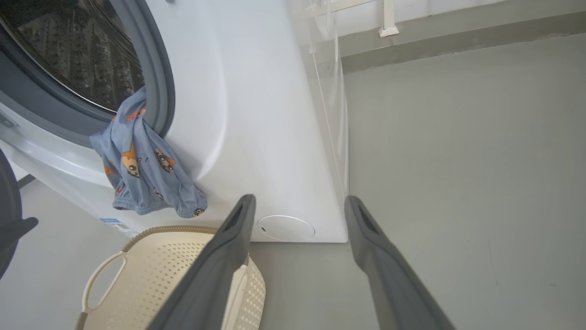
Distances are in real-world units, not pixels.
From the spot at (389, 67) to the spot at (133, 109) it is 78.9 cm.
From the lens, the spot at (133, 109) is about 30.7 cm away.
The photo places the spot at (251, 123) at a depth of 24.0 cm.
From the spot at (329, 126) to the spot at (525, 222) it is 38.2 cm.
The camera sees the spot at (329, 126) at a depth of 29.1 cm.
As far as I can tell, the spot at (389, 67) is 79.1 cm from the camera.
